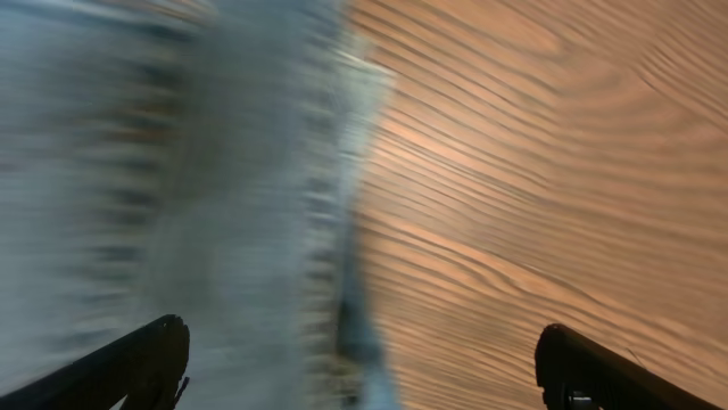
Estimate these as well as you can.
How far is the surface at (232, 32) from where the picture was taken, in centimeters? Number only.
17.0

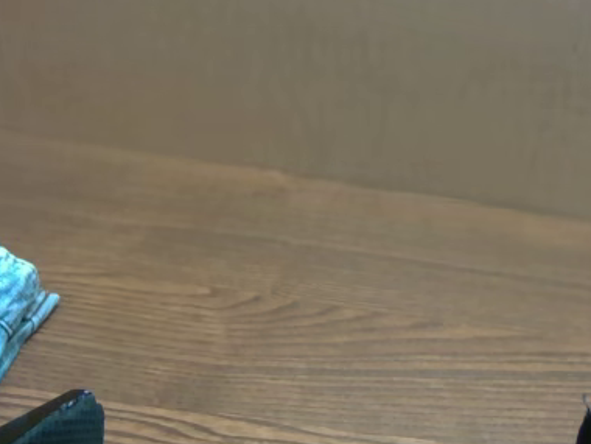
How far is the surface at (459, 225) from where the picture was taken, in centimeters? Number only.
55.4

